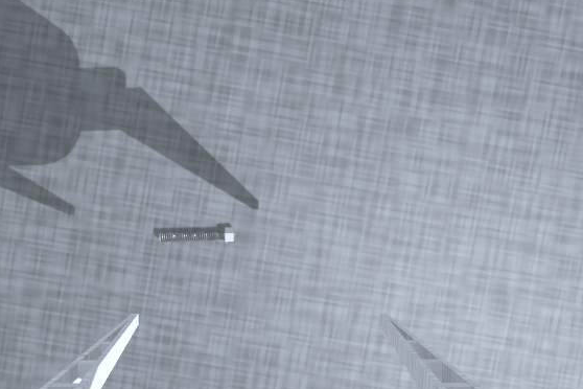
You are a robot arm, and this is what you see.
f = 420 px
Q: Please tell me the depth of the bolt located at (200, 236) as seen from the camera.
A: 22.0 cm
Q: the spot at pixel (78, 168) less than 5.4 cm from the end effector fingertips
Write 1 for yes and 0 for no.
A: 0
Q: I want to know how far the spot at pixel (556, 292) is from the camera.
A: 23.1 cm
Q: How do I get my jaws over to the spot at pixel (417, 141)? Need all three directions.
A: Right: 8.7 cm, then up: 6.6 cm, then forward: 7.4 cm
